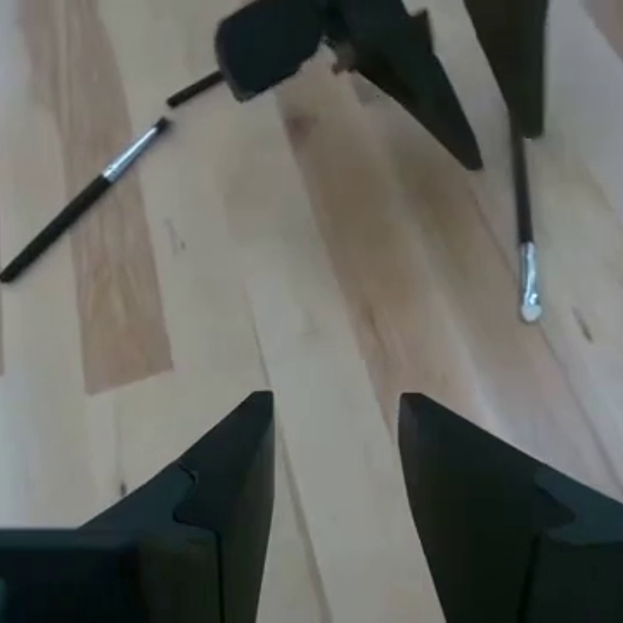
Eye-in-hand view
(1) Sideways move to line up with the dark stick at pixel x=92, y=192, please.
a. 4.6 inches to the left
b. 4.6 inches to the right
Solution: a.
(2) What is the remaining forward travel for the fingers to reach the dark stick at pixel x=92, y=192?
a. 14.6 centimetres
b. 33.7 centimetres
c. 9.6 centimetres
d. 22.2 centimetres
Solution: d.
